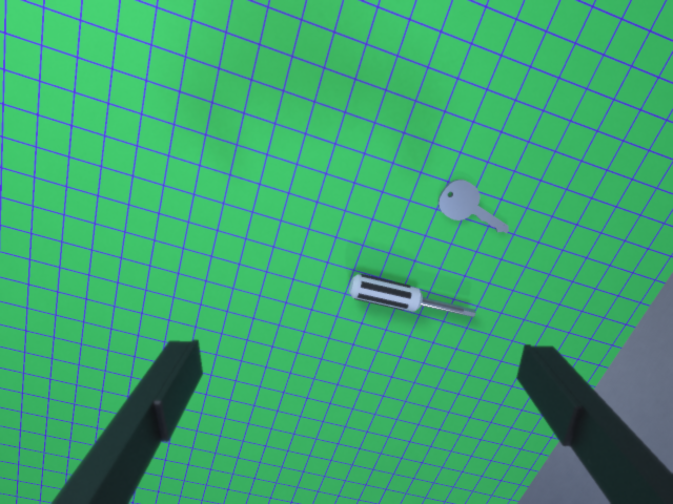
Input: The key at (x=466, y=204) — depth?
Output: 0.255 m
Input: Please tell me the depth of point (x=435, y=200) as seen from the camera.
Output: 0.257 m
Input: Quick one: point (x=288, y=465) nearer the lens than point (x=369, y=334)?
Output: no
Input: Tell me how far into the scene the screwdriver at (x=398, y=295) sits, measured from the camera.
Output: 0.261 m
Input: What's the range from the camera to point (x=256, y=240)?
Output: 0.263 m
